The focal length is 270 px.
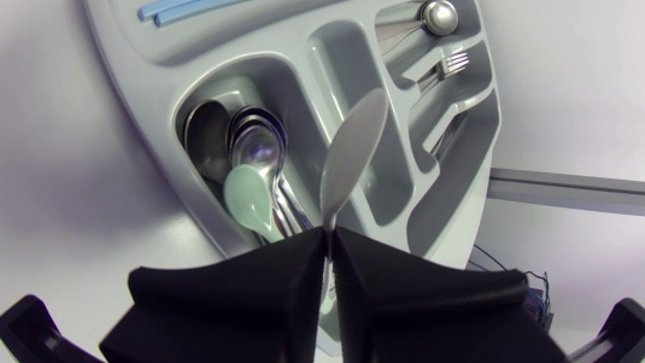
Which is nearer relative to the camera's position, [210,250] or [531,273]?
[210,250]

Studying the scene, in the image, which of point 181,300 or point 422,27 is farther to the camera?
point 422,27

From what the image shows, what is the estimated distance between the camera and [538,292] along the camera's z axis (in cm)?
67.7

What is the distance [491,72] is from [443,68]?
0.071 metres

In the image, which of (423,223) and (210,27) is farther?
(423,223)

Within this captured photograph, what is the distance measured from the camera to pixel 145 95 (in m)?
0.079

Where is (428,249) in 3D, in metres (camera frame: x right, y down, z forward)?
(0.086, 0.057, 0.209)

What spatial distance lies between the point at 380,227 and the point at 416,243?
65mm

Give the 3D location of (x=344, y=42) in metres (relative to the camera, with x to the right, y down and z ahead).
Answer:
(0.012, -0.077, 0.139)

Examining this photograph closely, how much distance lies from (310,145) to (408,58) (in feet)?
0.503

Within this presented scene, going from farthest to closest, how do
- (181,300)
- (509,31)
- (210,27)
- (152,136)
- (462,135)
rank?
(509,31), (462,135), (210,27), (152,136), (181,300)

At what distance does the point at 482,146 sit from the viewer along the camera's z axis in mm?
287

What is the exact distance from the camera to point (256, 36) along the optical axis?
9.8 cm

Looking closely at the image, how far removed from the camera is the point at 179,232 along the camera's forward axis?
4.88 inches

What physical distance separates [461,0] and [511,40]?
1.219 ft

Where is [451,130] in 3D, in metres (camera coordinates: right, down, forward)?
(0.160, -0.061, 0.309)

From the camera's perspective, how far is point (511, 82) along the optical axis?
53.7 cm

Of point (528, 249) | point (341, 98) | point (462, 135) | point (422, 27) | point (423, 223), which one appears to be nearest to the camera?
point (341, 98)

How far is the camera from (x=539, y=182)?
434 millimetres

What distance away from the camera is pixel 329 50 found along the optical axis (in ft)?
0.484

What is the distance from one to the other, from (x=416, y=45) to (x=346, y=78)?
14.4 centimetres

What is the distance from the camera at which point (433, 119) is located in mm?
250

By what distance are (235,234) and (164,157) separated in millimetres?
43
